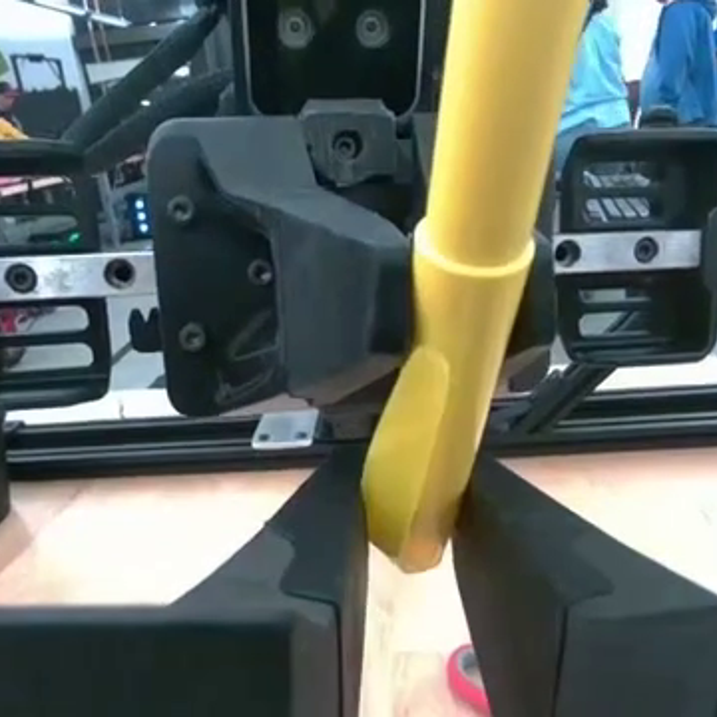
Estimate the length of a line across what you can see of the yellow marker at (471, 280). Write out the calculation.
Real span ≈ 1.2 cm
Opposite edges: (416, 268), (521, 291)
Span in the image = sqrt((521 - 416)^2 + (291 - 268)^2) = 107 px
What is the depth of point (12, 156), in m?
0.132
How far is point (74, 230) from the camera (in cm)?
14.6
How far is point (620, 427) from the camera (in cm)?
49.7
